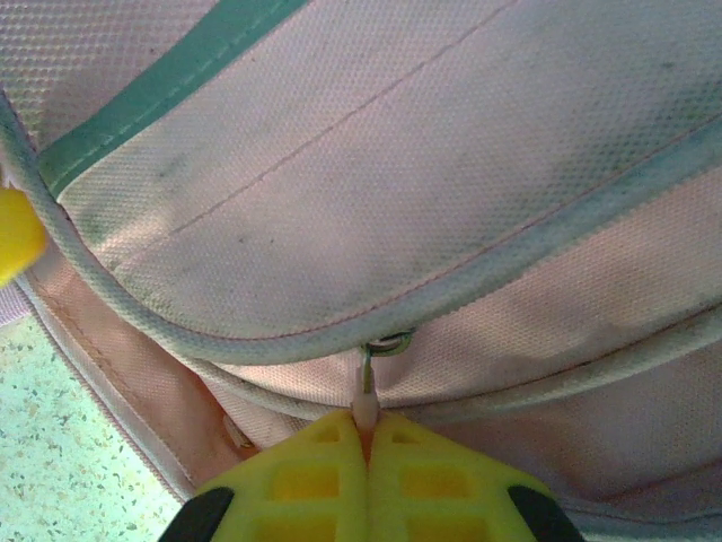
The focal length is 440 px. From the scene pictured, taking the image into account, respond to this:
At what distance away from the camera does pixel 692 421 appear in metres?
0.106

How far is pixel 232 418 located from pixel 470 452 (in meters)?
0.077

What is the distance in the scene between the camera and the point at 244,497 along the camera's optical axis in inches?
2.42

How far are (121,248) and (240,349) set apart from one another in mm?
38

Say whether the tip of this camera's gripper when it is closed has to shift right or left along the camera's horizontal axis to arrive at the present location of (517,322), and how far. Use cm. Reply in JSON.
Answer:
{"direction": "right", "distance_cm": 3.3}

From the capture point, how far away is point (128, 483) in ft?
0.582

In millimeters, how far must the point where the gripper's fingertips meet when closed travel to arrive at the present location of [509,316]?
41

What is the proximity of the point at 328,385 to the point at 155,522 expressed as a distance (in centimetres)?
12.5

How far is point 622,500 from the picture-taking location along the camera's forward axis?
0.110 meters

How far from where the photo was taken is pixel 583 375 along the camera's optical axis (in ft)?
0.326

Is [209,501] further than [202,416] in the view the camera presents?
No

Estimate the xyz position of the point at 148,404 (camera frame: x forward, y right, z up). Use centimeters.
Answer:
(12.6, -6.2, -3.7)

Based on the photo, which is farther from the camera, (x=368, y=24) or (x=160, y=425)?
(x=160, y=425)

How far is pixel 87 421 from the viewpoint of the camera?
0.594 feet

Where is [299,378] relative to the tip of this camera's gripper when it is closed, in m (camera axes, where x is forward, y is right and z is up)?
(0.014, -0.017, 0.010)

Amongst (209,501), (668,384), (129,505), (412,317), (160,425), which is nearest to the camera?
(209,501)

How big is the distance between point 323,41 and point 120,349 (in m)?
0.103

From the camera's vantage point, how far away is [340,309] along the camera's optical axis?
89 mm

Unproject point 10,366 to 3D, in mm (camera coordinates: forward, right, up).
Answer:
(188, -151, -39)

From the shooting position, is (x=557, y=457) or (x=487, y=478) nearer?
(x=487, y=478)

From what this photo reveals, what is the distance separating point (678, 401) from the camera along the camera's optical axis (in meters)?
0.105

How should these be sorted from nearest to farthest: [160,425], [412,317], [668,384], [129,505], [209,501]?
[209,501]
[412,317]
[668,384]
[160,425]
[129,505]

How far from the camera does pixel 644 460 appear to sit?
109 millimetres

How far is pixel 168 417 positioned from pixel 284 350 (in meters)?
0.060

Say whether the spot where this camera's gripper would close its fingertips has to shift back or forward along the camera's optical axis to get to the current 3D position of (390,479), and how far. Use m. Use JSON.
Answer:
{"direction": "back", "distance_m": 0.027}

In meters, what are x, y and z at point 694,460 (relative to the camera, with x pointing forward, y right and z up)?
(0.107, 0.082, -0.045)

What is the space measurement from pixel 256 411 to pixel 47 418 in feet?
0.408
